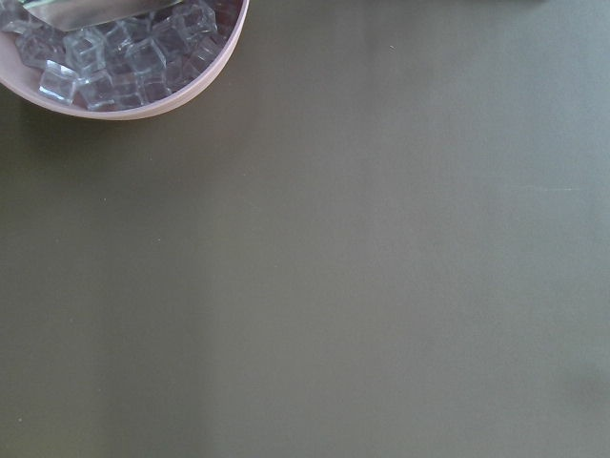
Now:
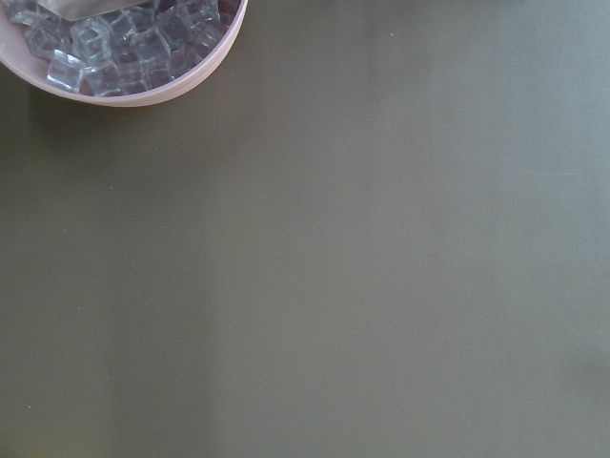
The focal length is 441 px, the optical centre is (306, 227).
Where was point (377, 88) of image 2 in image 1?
[376, 101]
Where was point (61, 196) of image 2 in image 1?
[53, 207]
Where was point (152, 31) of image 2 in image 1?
[148, 42]
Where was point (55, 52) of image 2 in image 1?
[48, 62]
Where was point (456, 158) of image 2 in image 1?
[454, 173]
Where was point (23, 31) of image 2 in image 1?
[15, 39]
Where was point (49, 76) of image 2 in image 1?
[41, 88]
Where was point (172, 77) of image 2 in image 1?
[167, 89]
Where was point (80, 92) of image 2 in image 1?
[73, 103]
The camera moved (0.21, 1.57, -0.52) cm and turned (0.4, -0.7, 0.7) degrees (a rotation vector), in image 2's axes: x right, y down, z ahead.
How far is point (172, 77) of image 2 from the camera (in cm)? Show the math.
Match in image 1: (167, 89)
Lens distortion: small
Corrected for the turn = (167, 89) rotated by (-0.4, 0.7, -0.7) degrees = (172, 95)
Disparity in y = 95 - 77 = 18 px
Pixels from centre = 95 - 227 = -132 px
Depth = (focal length · move down - pixels from centre · move ahead) / disparity = (441 · 1.57 - (-132) · (-0.52)) / 18 = (692.37 - 68.64) / 18 = 623.73 / 18 = 34.7 cm
